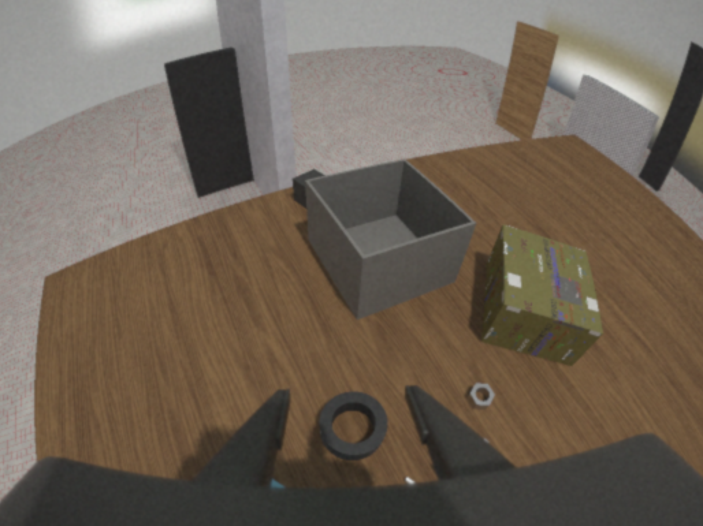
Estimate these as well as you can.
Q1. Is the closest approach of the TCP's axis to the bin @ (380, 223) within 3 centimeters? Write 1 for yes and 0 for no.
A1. 0

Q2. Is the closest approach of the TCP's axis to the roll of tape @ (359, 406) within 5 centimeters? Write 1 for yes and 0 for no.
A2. 0

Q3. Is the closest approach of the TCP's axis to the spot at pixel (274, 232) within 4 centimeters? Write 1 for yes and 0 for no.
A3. 0

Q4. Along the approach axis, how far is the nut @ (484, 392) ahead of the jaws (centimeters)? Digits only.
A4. 14.5

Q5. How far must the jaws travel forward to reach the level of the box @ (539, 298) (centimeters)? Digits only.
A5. 15.9

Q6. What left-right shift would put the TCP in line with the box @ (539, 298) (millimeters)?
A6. 173 to the right

